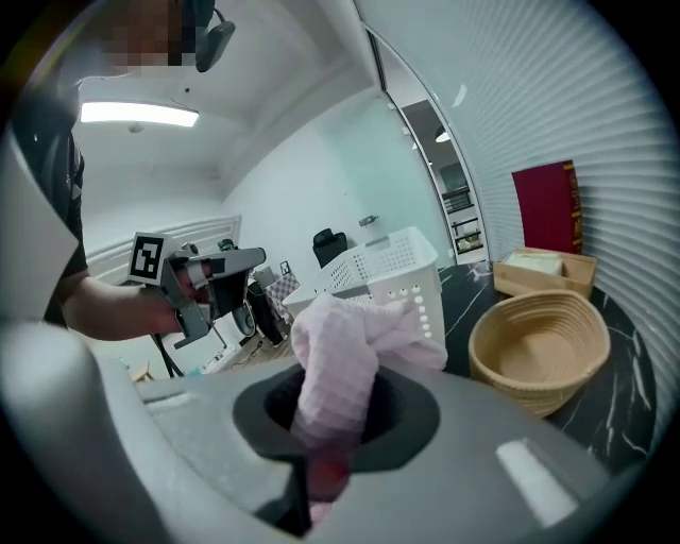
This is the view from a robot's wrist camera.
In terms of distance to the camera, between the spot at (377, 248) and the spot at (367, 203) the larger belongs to the spot at (367, 203).
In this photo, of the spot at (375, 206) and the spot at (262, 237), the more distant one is the spot at (262, 237).
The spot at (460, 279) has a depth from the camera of 0.47 m.
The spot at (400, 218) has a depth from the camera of 1.72 m.
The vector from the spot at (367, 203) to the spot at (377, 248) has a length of 1.47 m.
